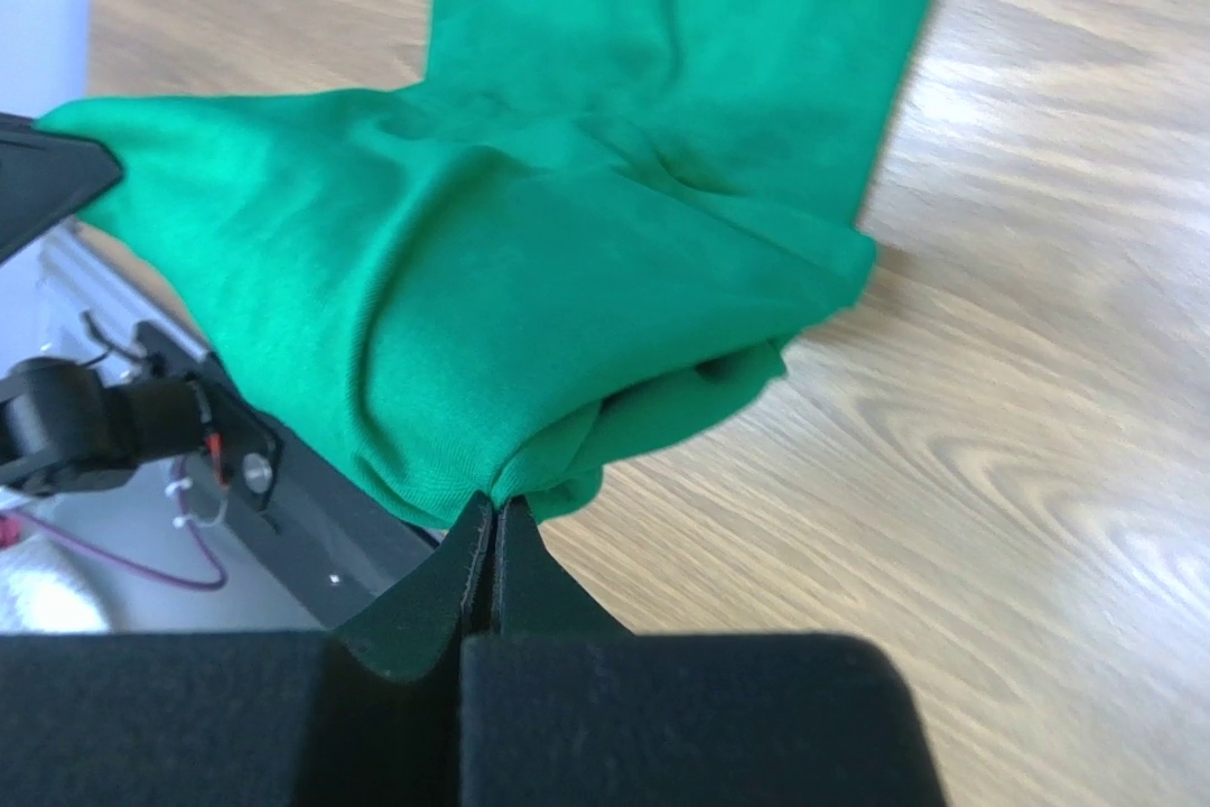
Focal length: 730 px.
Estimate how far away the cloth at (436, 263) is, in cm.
24.4
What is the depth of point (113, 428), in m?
0.492
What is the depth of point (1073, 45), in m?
0.229
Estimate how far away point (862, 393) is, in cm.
28.7
